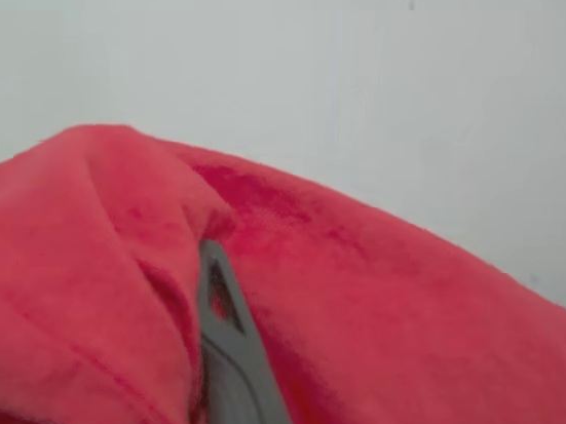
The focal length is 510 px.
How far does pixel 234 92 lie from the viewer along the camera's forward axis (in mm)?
615

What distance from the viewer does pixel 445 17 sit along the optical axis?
57.9 cm

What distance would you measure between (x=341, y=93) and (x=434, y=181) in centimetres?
15.5

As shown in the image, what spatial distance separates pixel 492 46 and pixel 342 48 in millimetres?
158

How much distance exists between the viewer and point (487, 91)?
1.984 ft

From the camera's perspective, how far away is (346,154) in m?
0.638

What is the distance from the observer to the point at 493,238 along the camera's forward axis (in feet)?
2.196

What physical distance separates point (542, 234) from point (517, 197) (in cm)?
6.0

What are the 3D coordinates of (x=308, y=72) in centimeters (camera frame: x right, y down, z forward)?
(2.8, -16.4, 60.4)

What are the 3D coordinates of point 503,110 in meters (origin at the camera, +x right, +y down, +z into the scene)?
(0.244, -0.114, 0.612)

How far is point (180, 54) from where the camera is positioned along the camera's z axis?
0.601m

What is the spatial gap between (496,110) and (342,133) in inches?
6.66

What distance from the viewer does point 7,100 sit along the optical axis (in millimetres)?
628

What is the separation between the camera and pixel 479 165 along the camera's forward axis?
0.636m

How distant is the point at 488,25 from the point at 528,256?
0.934 ft

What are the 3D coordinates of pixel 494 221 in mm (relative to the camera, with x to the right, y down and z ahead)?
(253, 11, 660)

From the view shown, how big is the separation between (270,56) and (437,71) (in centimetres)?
18.7

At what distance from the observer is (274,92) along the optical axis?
2.015 feet
